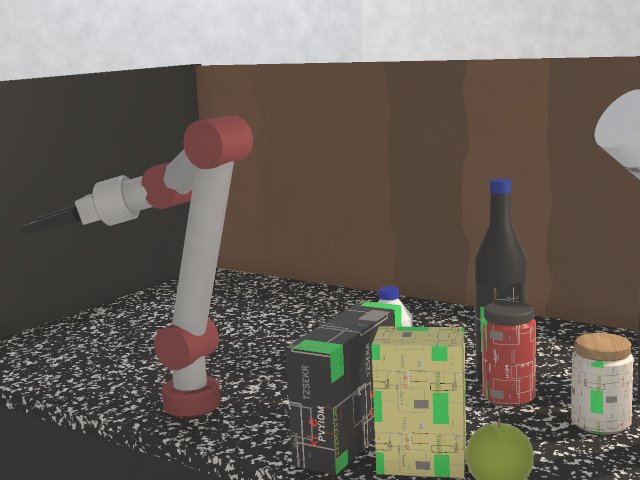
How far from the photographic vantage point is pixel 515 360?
1.277 meters

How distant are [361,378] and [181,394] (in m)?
0.287

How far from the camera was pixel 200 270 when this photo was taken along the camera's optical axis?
126.5 centimetres

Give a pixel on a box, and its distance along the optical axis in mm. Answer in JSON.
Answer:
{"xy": [335, 387], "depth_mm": 1108}

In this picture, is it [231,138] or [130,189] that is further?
[130,189]

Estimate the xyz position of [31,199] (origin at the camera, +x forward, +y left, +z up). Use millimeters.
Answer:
(1733, 538, 76)

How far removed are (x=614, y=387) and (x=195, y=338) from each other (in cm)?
56.3

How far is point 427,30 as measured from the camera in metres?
3.440

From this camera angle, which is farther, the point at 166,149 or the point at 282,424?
the point at 166,149

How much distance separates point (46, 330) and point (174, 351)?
1.770 ft

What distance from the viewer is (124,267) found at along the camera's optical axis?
1.936 meters

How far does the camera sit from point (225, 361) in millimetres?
1531

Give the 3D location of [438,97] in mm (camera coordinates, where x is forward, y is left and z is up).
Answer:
(1710, -218, 262)

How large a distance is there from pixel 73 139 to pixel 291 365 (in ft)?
2.888

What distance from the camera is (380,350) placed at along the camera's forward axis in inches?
42.70

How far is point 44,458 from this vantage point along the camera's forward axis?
5.953 feet

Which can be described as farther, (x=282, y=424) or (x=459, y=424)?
(x=282, y=424)

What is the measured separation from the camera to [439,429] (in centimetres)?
109.3
